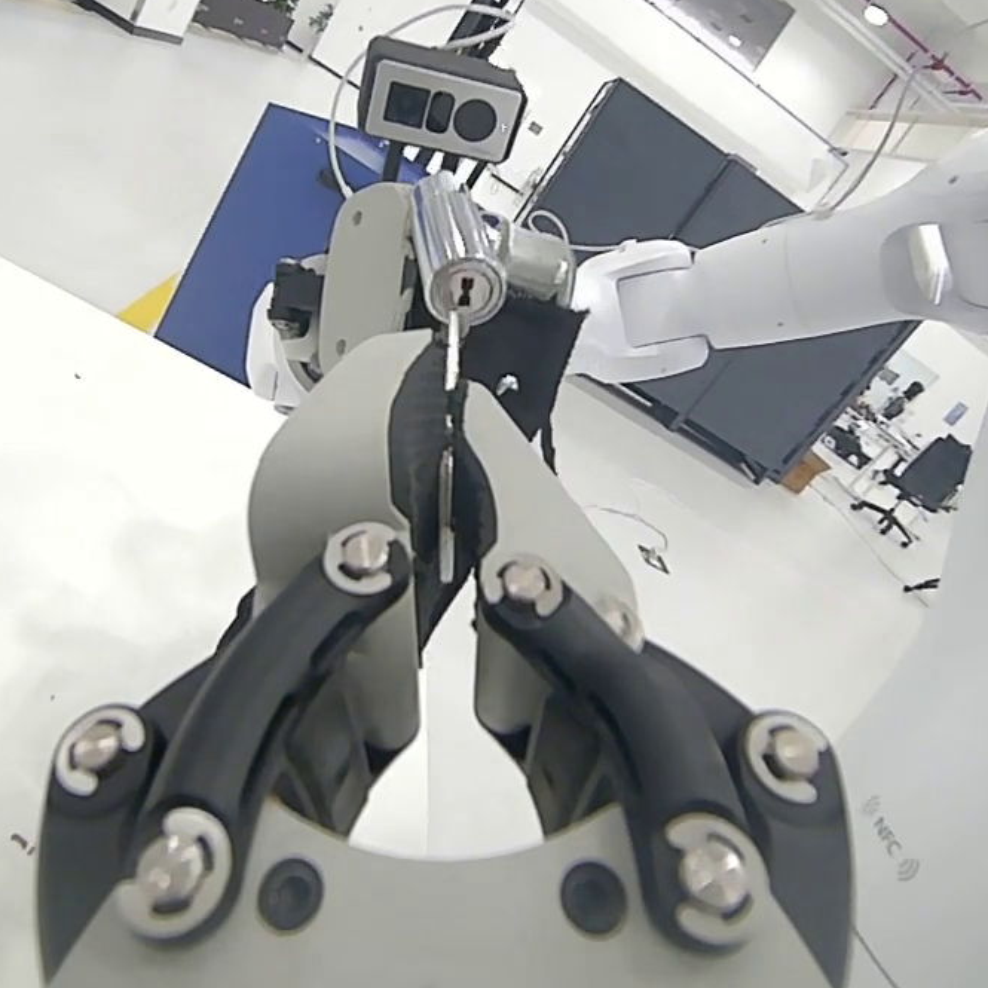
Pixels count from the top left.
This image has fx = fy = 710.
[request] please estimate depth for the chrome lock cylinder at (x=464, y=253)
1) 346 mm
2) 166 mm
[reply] 2
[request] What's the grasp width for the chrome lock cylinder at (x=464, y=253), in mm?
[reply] 18 mm
